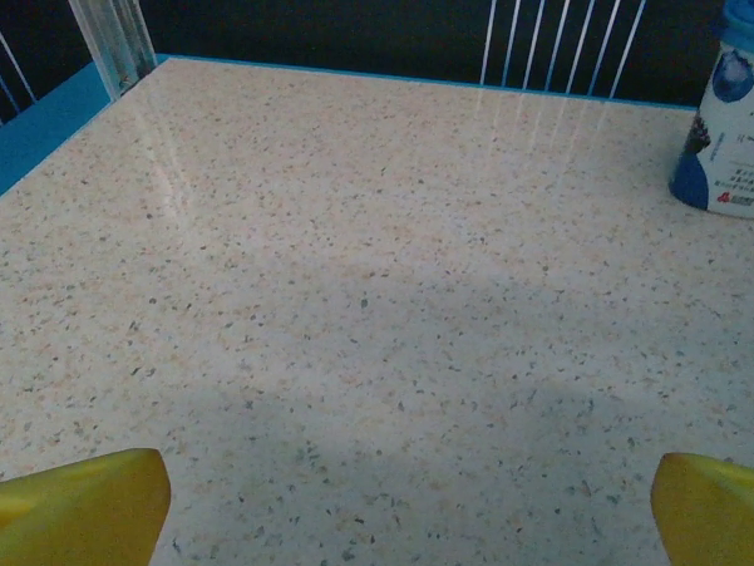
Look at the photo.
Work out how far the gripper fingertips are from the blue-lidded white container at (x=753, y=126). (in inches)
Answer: 10.3 inches
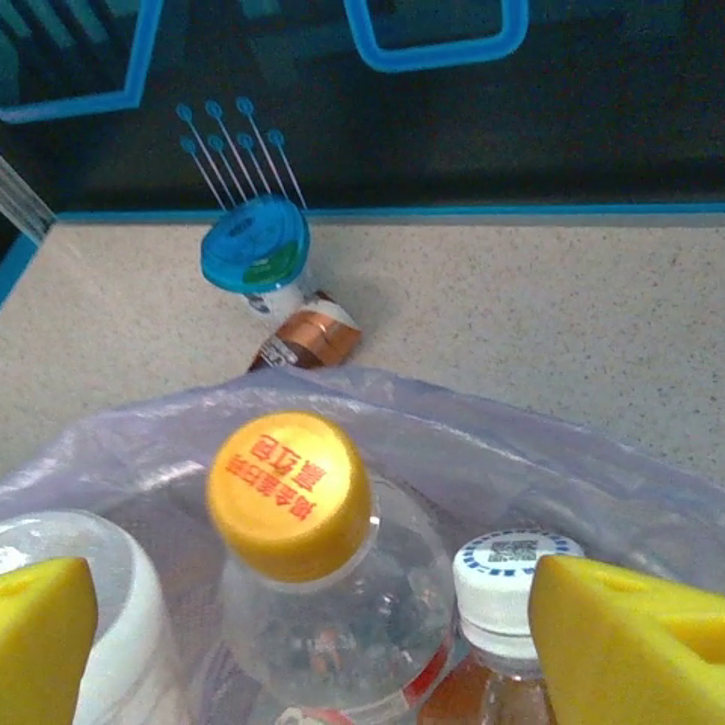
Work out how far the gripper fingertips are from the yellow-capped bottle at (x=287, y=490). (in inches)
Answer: 0.7 inches
